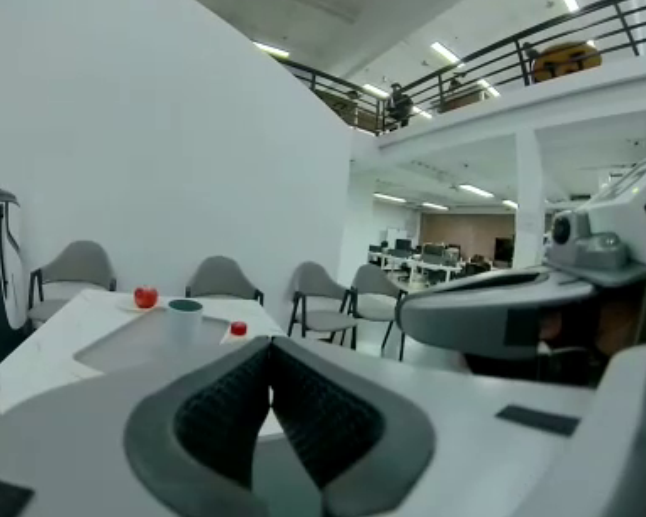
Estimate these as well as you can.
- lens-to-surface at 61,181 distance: 1.04 m.
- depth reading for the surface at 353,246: 5.50 m.
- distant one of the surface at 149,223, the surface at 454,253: The surface at 454,253.
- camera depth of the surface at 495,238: 5.86 m.
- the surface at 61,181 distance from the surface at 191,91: 1.10 m.
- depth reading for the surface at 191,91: 1.37 m.
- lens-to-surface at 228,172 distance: 1.63 m.
